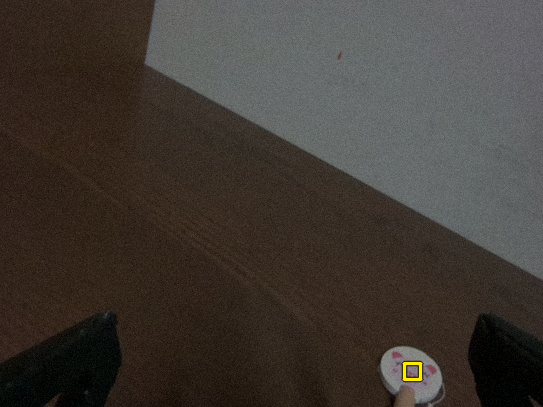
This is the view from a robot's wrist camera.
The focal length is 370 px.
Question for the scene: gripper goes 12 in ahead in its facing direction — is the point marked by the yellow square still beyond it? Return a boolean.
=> false
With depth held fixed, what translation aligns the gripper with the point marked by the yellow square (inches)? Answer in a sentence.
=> You point straight at the point marked by the yellow square after moving 4.1 in to the right and 7.5 in down.
